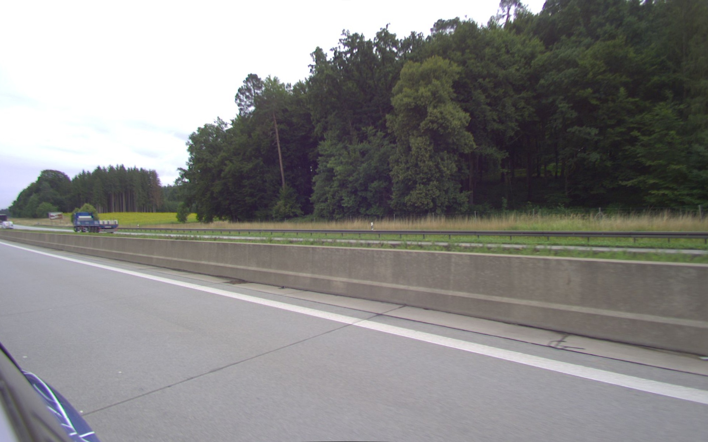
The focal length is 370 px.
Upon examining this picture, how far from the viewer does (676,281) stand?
419cm

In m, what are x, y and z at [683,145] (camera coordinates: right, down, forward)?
(38.29, -8.25, 42.02)

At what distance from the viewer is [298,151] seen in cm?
7469

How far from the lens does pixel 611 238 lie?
21.4 m

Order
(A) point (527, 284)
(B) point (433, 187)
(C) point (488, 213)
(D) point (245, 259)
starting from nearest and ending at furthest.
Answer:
1. (A) point (527, 284)
2. (D) point (245, 259)
3. (B) point (433, 187)
4. (C) point (488, 213)

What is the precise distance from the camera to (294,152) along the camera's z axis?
74.4 meters

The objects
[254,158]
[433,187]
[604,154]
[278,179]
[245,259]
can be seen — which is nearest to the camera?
[245,259]

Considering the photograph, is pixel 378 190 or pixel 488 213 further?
pixel 488 213

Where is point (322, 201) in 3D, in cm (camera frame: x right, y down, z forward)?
(-355, -248, 5114)

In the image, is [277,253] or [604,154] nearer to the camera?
[277,253]

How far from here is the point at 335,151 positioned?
169ft

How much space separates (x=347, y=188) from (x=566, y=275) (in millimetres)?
44404

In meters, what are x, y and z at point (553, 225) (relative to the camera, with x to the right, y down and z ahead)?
(13.61, 0.38, 24.42)

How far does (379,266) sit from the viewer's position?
6.89m

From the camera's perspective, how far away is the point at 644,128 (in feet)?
133

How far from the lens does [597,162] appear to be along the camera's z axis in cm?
4155

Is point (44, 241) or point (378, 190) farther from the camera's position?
point (378, 190)

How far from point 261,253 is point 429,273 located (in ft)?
15.5

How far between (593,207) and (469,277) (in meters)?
53.3

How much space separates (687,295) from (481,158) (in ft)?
137

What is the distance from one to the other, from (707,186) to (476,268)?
43149 millimetres

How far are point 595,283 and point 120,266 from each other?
14.6m

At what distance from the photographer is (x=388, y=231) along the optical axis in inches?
1107
